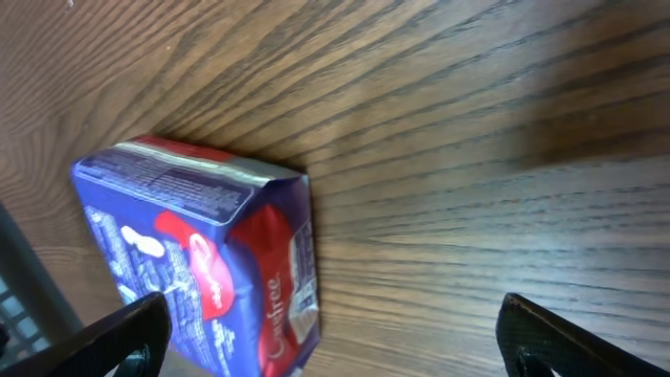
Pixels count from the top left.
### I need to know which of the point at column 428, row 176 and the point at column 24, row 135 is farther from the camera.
point at column 24, row 135

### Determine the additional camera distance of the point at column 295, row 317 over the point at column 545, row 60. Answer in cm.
7.1

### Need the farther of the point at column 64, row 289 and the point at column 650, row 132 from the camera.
point at column 64, row 289

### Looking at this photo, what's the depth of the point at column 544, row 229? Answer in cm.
12.2

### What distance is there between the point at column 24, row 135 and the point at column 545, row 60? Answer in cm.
42.7

